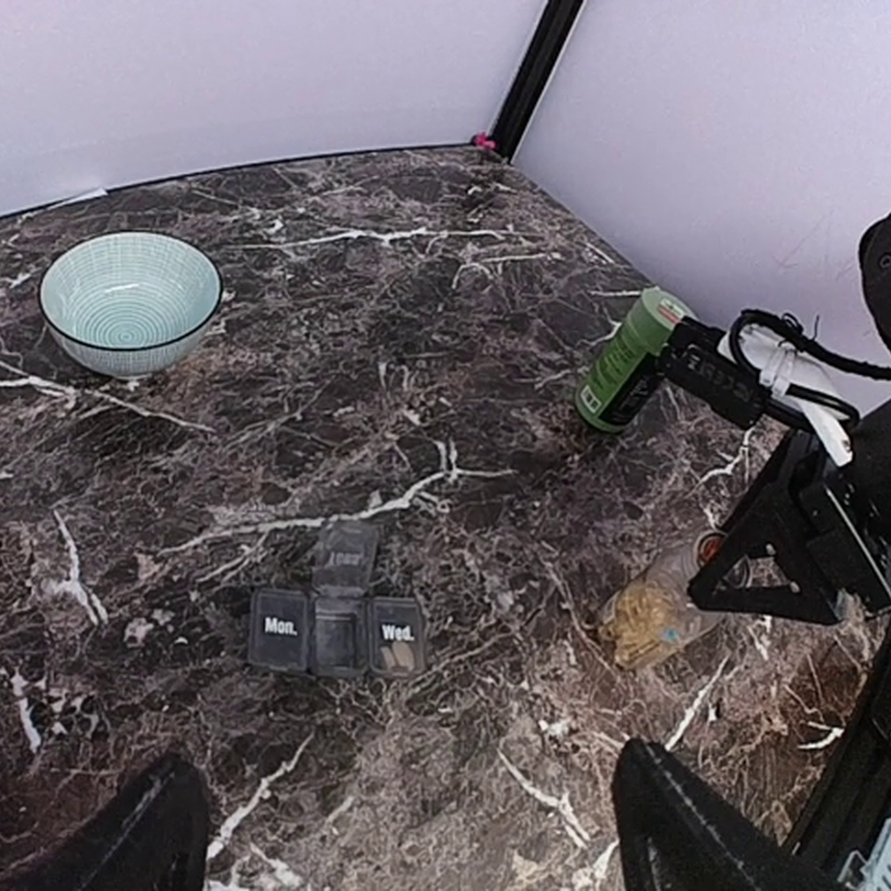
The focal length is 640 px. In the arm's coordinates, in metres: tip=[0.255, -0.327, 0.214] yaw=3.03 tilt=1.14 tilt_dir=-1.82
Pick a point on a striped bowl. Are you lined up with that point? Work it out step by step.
Striped bowl: at (130, 297)
Going straight down, the gripper lands at: (276, 852)
Error right in the image ≈ -0.133 m
Error up in the image ≈ 0.301 m
Image right, in the arm's axes = (cos(yaw), sin(yaw)) = (cos(3.03), sin(3.03)) = (-0.994, 0.111)
Image up, in the arm's axes = (-sin(yaw), cos(yaw)) = (-0.111, -0.994)
Move = error right · image right + error up · image up = -0.133 · (-0.994, 0.111) + 0.301 · (-0.111, -0.994) = (0.099, -0.314) m
New position = tip + move = (0.255, -0.327) + (0.099, -0.314) = (0.354, -0.641) m
Length of the move = √(0.099² + (-0.314)²) = 0.329 m
Lined up (within 0.02 m)? 0.329 ≥ 0.02, so no
